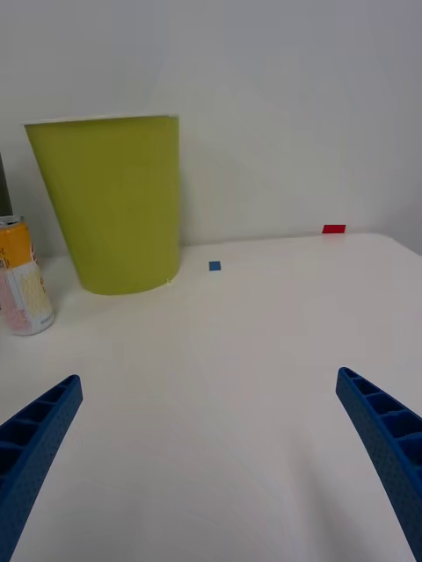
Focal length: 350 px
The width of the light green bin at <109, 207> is 17.1 cm.
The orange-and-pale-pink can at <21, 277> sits 38.2 cm from the camera.
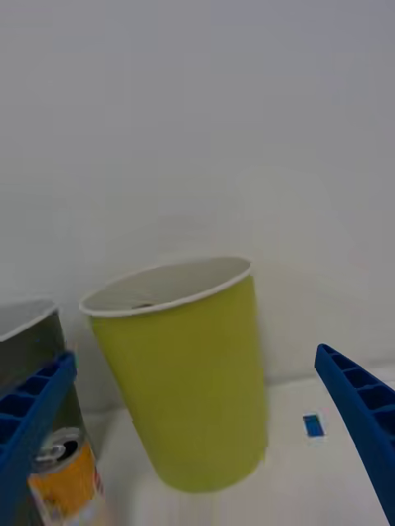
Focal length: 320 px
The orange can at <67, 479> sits 26.1 cm from the camera.
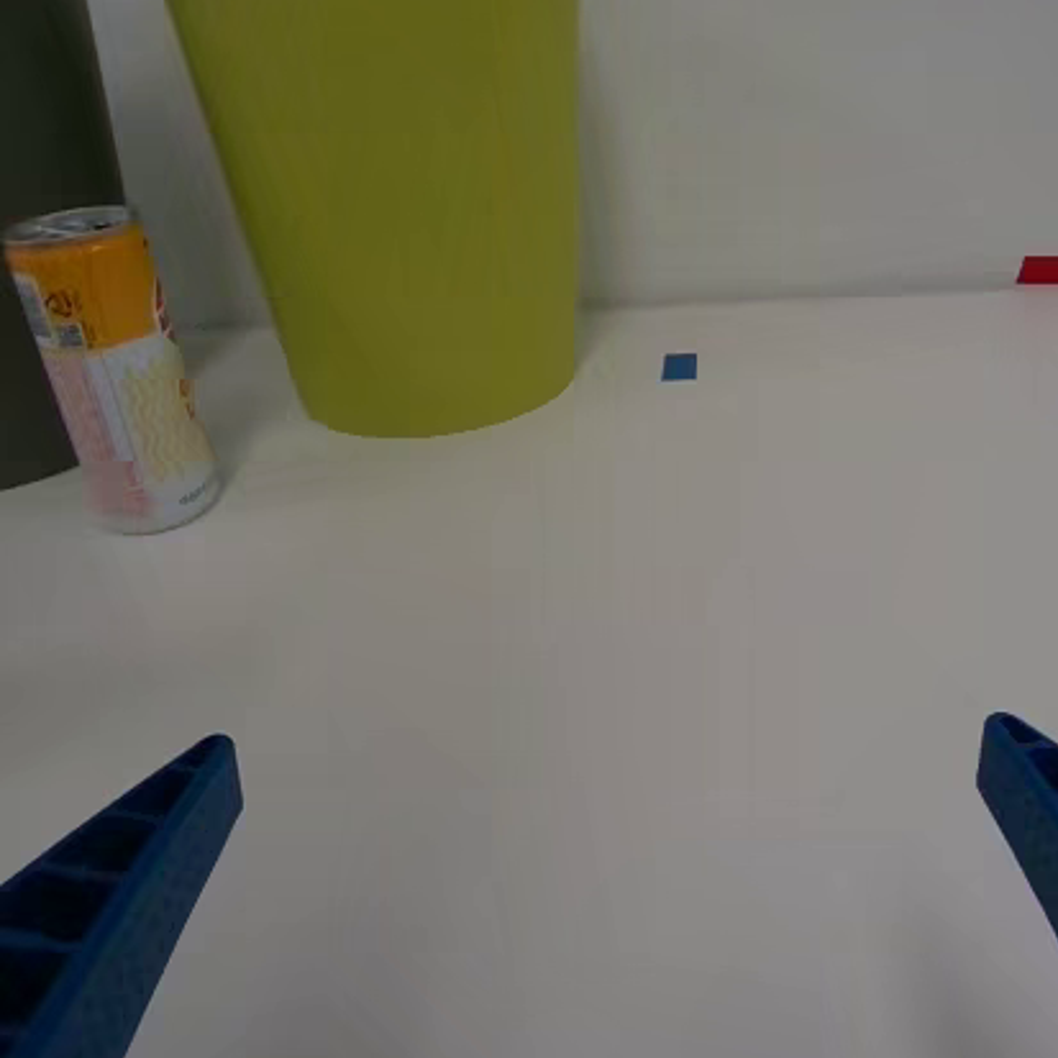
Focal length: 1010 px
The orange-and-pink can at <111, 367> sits 40.9 cm from the camera.
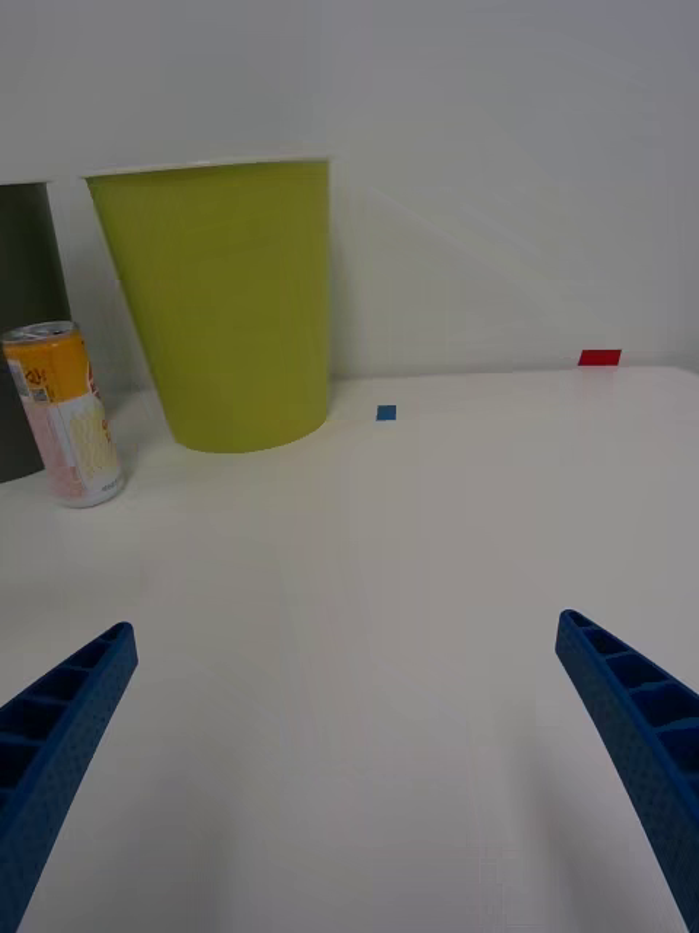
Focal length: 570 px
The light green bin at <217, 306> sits 44.1 cm from the camera.
